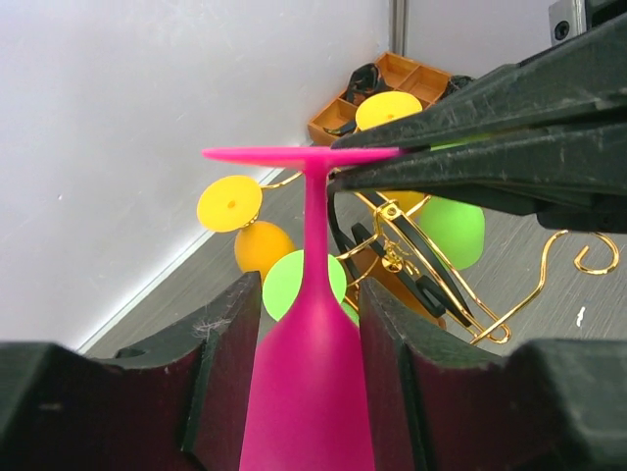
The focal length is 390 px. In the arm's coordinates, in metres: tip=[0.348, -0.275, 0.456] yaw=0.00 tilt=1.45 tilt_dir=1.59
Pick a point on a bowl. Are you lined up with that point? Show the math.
Bowl: pixel (309, 392)
Where the gripper would land, going straight down: (307, 280)
Gap right in the image ~ -0.001 m
Gap up in the image ~ -0.039 m
Image right, in the arm's axes = (cos(yaw), sin(yaw)) = (cos(0.00), sin(0.00)) = (1.000, 0.000)
Image up, in the arm's axes = (-sin(yaw), cos(yaw)) = (0.000, 1.000)
Move = gap right * image right + gap up * image up = -0.001 * (1.000, 0.000) + (-0.039) * (0.000, 1.000) = (-0.001, -0.039) m
Goal = tip + move = (0.348, -0.275) + (-0.001, -0.039) = (0.347, -0.314) m
Distance to move = sqrt((-0.001)**2 + (-0.039)**2) = 0.039 m
Lined up (within 0.02 m)? 0.039 >= 0.02, so no
